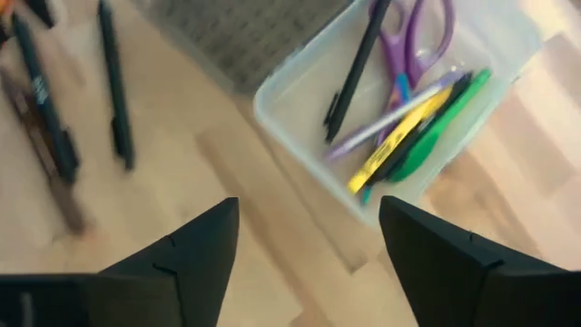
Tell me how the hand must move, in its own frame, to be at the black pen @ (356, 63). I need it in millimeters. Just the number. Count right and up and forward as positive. (+42, +48, +155)
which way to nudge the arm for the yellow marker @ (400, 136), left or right right
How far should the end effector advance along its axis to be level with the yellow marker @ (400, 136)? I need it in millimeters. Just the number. 127
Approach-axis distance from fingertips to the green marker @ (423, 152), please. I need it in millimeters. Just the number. 128
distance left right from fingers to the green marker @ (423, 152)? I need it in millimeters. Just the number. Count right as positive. +95
